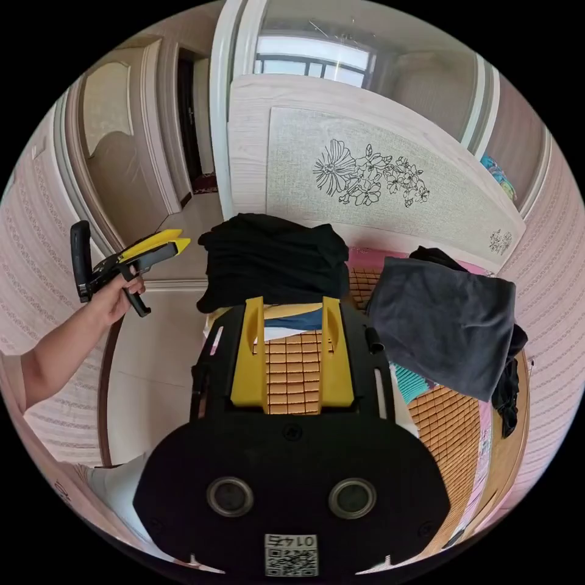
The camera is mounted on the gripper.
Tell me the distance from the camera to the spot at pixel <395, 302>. 12.1in.
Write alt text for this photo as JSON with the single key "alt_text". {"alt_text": "Fisheye view of a bedroom with dark clothes on a bed, a black and yellow gripper in front, and a hand holding another gripper on the left."}
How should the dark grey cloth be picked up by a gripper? Pinch a fold or edge gently, then lift slowly.
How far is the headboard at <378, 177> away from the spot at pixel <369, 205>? 3.6in.
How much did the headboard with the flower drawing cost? Can't tell from the photo.
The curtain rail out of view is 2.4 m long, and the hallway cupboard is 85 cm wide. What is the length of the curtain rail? The curtain rail is 2.4 m long.
